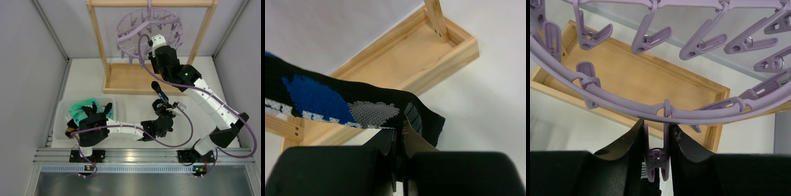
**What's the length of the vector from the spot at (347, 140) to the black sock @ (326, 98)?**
34.0 cm.

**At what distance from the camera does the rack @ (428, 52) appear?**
42.4 cm.

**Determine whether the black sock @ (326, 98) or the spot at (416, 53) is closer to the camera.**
The black sock @ (326, 98).

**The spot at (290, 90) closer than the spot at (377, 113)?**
Yes.

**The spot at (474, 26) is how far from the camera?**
40.1 cm.

